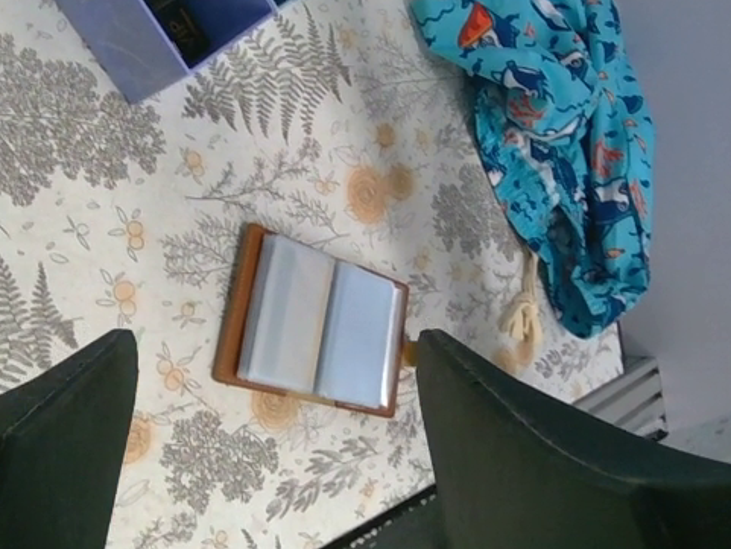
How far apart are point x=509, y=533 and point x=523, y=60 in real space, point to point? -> Approx. 0.53 m
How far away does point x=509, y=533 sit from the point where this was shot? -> Approx. 0.09 m
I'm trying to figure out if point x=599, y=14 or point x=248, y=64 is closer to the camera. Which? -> Point x=248, y=64
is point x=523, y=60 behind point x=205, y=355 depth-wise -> Yes
